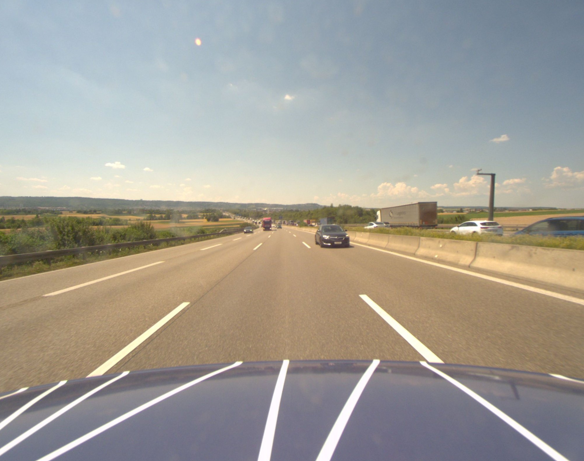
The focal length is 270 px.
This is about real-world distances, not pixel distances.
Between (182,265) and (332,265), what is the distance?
21.8 feet

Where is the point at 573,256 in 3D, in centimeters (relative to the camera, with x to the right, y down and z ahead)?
(656, 60, 638)

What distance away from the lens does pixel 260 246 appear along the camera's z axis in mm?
20731

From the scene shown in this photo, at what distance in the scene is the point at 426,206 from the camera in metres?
35.3

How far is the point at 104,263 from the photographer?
13.2 m

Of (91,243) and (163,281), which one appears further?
(91,243)

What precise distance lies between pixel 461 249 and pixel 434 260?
137 cm

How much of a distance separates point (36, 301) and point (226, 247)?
14.5 meters

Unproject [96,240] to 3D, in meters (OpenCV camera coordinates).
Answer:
(-14.19, 0.70, 19.06)

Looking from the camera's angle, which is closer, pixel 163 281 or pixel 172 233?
pixel 163 281

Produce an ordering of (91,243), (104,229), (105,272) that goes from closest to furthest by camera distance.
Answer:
(105,272) → (91,243) → (104,229)

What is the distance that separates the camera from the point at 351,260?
11.5 m

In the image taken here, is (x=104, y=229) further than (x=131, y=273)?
Yes

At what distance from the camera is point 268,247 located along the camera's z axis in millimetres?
19136

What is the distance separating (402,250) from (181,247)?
17387mm

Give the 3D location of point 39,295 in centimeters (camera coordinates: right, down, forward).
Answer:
(-684, 176, 708)

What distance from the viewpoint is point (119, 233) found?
22.3 meters

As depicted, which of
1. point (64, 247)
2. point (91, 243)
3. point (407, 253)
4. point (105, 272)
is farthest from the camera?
point (91, 243)

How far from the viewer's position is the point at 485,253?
7978 mm

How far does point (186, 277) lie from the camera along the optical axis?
9109mm

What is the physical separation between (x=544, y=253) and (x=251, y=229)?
174 ft

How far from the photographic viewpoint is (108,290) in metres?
7.41

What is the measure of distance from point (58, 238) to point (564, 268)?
22.5 meters
